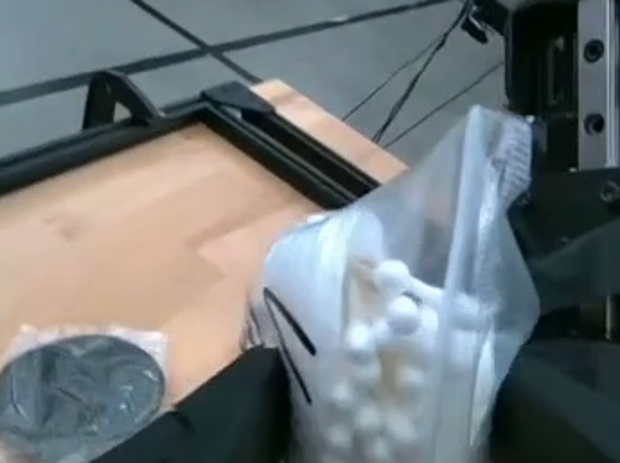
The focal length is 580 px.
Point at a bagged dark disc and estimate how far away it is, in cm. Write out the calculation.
Position in the image: (79, 388)
Endpoints: (0, 440), (146, 352)
Apparent size = √((146 - 0)² + (440 - 352)²) = 170 px
Actual size ≈ 9.2 cm
Depth = focal length × actual size / apparent size = 580 × 9.2 / 170 = 31.4 cm
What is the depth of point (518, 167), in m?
0.094
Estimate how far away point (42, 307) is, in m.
0.373
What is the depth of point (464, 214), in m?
0.089
